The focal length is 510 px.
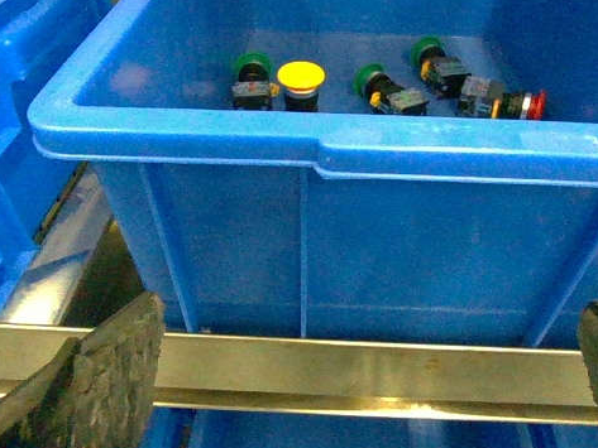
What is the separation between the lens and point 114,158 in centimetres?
19.2

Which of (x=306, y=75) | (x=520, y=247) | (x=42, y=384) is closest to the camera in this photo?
(x=42, y=384)

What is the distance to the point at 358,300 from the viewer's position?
0.268 m

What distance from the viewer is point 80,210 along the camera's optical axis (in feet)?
1.214

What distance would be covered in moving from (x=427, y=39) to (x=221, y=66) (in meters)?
0.250

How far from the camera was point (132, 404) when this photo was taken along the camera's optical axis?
0.091 meters

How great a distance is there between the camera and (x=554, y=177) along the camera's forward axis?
180 mm

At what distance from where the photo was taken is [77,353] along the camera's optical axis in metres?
0.081

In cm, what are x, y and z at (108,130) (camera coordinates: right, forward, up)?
(-6.9, 18.4, 3.4)

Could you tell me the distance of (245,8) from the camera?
0.567 m

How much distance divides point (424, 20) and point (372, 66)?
6.26 inches

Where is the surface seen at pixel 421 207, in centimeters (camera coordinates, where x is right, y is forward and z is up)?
(5.2, 21.2, 0.7)

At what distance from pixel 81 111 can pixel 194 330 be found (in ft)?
0.470

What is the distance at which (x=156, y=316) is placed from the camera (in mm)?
101

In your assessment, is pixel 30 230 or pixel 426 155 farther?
pixel 30 230

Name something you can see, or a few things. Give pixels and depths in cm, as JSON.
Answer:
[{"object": "dark switch", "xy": [500, 104], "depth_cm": 45.9}]

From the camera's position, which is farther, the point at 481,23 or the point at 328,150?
the point at 481,23

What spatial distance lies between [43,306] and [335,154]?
22.7 cm
